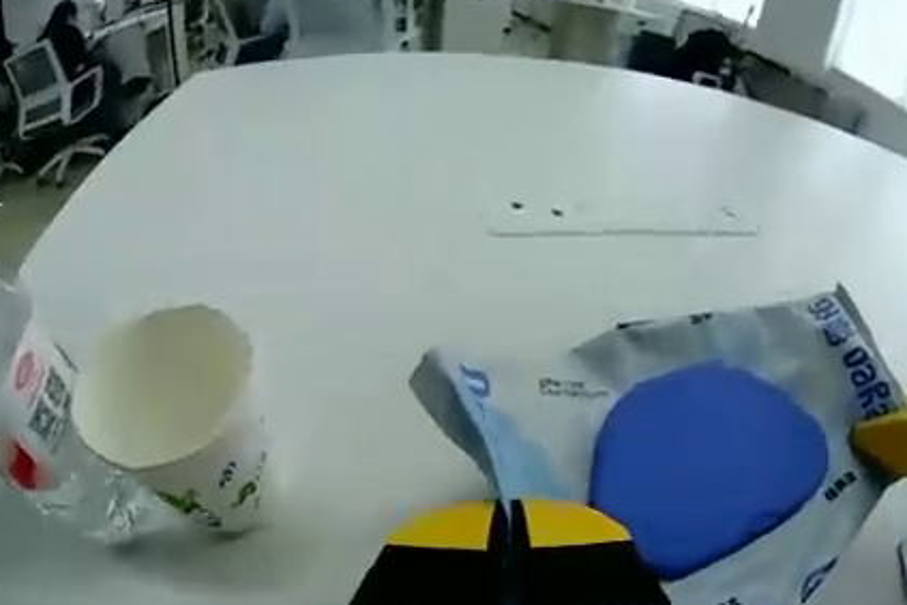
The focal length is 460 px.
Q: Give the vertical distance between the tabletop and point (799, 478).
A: 6.6 cm.
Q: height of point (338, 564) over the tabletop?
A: 0.0 cm.
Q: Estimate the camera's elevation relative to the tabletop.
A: 19.3 cm.
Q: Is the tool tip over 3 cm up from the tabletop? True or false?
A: True.
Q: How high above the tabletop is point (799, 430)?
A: 6.9 cm.
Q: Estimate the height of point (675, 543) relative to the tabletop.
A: 6.1 cm.
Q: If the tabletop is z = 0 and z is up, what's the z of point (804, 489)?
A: 6.5 cm.
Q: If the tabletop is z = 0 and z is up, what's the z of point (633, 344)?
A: 6.9 cm.
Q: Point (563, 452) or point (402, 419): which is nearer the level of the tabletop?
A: Point (402, 419).
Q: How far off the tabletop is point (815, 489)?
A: 6.4 cm.
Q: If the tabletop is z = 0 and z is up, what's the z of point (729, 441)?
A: 6.8 cm.
